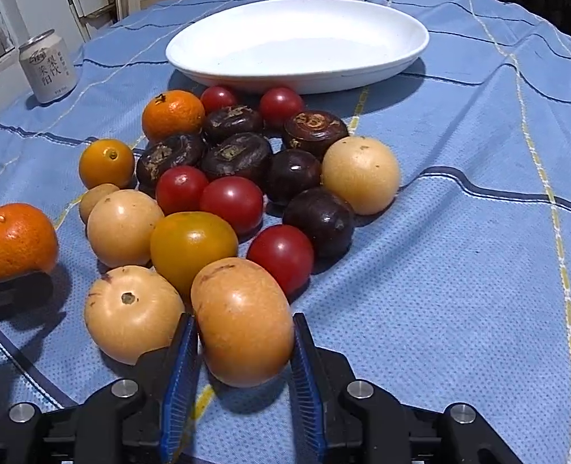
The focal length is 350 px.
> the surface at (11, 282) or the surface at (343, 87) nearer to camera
surface at (11, 282)
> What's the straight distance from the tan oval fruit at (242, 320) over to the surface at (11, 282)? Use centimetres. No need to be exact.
10
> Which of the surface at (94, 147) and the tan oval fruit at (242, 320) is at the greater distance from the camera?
surface at (94, 147)
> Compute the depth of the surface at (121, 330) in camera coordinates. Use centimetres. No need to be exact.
11
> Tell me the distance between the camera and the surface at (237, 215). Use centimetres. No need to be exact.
16
